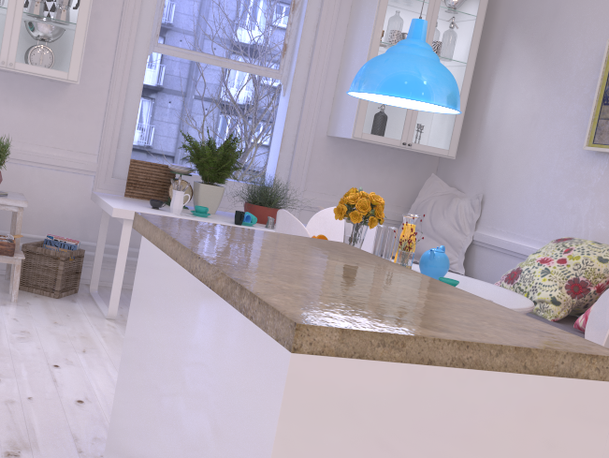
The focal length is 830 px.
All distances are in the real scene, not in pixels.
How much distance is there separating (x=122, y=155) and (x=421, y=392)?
4.32 metres

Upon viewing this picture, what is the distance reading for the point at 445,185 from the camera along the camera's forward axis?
6.00m

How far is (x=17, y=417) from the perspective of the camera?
2.85 meters

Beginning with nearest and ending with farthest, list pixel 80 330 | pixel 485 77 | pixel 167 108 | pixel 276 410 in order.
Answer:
1. pixel 276 410
2. pixel 80 330
3. pixel 485 77
4. pixel 167 108

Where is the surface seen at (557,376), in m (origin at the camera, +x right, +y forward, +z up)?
(0.42, 1.42, -0.25)

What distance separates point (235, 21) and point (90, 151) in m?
1.34

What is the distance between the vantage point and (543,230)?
5112 mm

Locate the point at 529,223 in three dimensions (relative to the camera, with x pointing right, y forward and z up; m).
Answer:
(1.40, 5.23, 0.04)

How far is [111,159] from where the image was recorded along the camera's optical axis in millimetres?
5287

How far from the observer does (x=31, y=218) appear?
16.9ft

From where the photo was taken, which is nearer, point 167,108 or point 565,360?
point 565,360

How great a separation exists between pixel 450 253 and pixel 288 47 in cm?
181

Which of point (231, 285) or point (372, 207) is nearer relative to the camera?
point (231, 285)

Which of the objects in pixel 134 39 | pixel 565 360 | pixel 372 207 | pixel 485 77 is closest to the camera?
pixel 565 360

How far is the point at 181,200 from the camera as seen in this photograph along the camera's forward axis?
461 centimetres

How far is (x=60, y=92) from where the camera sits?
16.7 ft

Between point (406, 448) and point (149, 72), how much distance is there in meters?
7.75

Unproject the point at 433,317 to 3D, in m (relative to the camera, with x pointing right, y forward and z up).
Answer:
(0.23, 1.50, -0.16)

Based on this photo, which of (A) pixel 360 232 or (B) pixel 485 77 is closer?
(A) pixel 360 232

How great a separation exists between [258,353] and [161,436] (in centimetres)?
54

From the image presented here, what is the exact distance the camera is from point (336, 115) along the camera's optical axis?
18.9 ft

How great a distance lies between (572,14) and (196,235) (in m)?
3.89

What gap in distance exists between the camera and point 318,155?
5.86 metres
